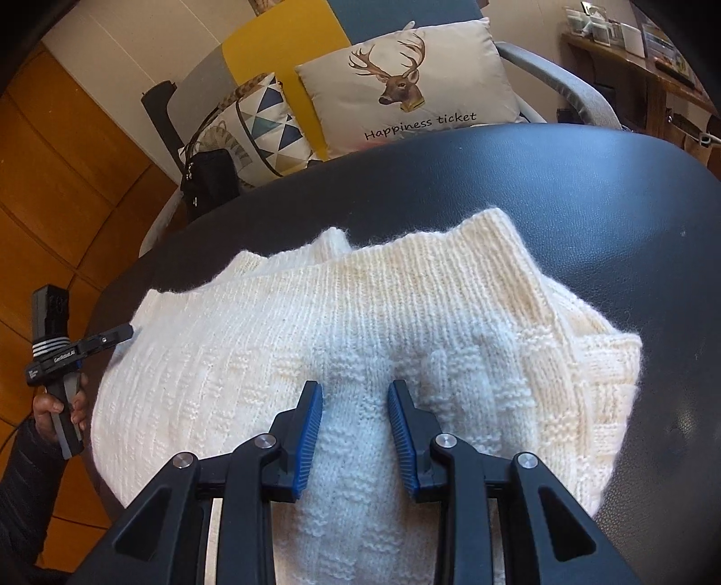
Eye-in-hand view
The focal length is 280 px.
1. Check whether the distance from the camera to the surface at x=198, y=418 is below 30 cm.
yes
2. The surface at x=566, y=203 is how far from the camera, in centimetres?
14.3 cm
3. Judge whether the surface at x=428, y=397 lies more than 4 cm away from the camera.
yes
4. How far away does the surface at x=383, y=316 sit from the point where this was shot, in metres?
0.141 m
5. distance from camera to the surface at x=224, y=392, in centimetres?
15.3 cm
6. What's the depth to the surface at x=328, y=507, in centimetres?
9.6 cm
